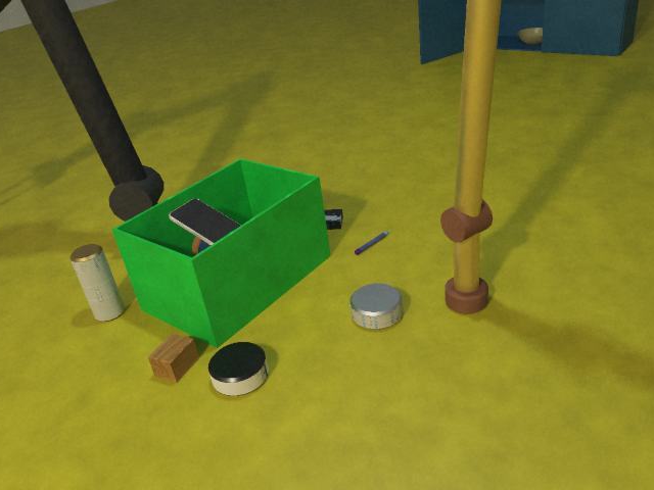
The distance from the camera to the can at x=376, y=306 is 939 mm.
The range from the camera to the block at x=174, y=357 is 886 mm.
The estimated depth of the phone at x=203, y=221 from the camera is 1017 mm.
